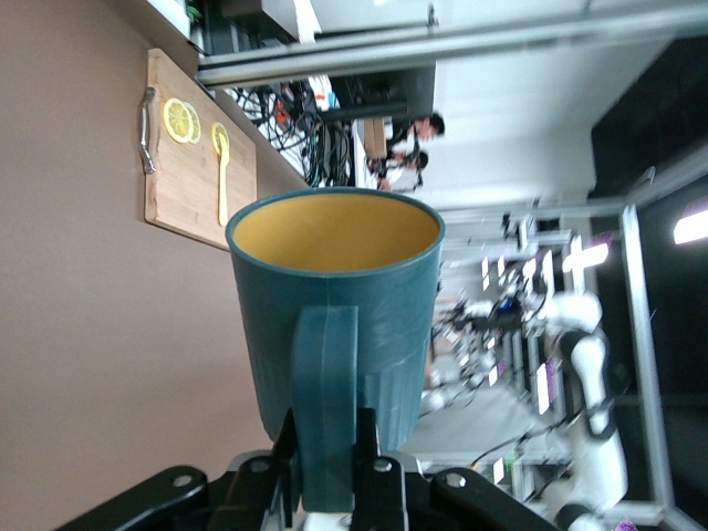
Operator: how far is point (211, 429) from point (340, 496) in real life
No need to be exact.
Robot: 0.61m
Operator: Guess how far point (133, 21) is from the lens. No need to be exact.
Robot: 0.54m
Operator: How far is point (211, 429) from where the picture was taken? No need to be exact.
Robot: 0.67m
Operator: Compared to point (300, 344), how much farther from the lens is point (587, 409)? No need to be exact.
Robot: 0.84m
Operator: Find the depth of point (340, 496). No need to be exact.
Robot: 0.13m
